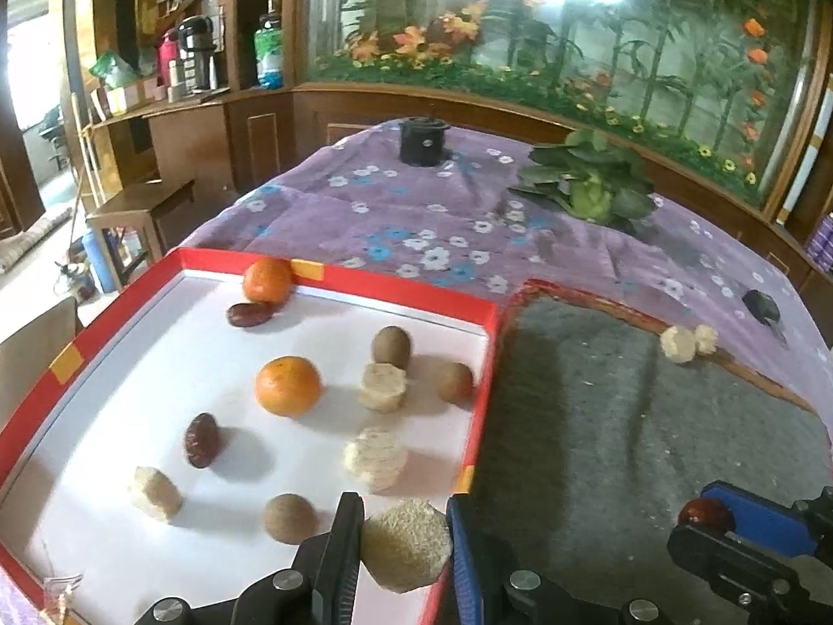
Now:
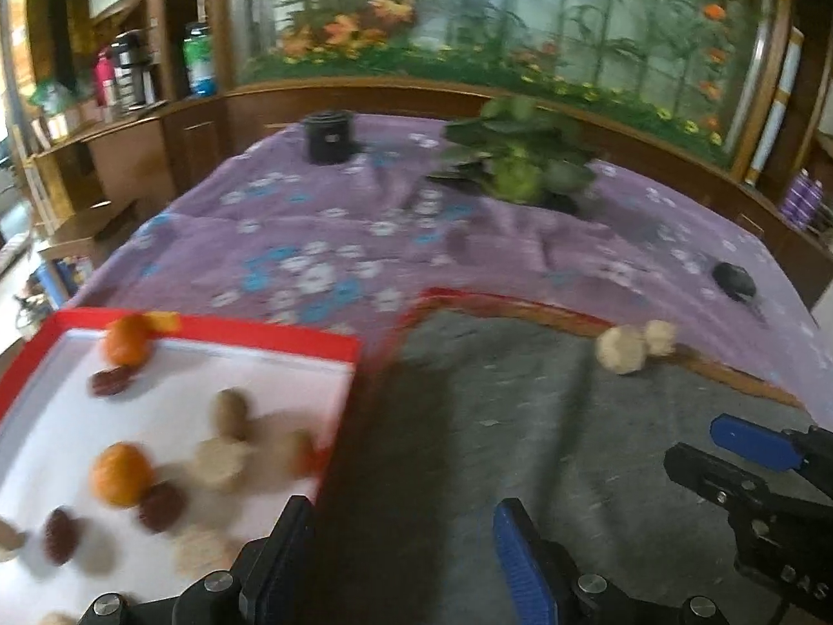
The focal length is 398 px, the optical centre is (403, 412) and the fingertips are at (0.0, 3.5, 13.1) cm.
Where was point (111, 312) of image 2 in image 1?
[246, 255]
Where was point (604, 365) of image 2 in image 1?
[665, 355]
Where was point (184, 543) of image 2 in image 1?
[357, 448]
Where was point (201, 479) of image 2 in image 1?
[369, 395]
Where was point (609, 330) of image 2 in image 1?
[668, 328]
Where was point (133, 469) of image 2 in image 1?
[307, 378]
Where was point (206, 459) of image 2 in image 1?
[373, 379]
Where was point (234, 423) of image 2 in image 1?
[397, 354]
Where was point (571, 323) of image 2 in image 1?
[639, 321]
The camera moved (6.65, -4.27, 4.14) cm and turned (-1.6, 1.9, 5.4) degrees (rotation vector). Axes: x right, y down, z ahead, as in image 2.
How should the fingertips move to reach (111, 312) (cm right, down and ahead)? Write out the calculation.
In image 1: (246, 255)
Lens distortion: too large to triangulate
Depth ≈ 21.3 cm
Right of the camera ≈ -20.0 cm
Down from the camera ≈ -6.8 cm
Offset = (right, down, depth) - fingertips = (-20.0, -6.8, 21.3) - (0.0, 3.5, 13.1) = (-20.0, -10.3, 8.2) cm
Between the fingers? no
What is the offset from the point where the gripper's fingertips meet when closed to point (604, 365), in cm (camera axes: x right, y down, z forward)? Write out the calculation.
In image 1: (665, 355)
Lens distortion: too large to triangulate
Depth ≈ 23.4 cm
Right of the camera ≈ 13.1 cm
Down from the camera ≈ -3.0 cm
Offset = (right, down, depth) - fingertips = (13.1, -3.0, 23.4) - (0.0, 3.5, 13.1) = (13.1, -6.5, 10.3) cm
Between the fingers? no
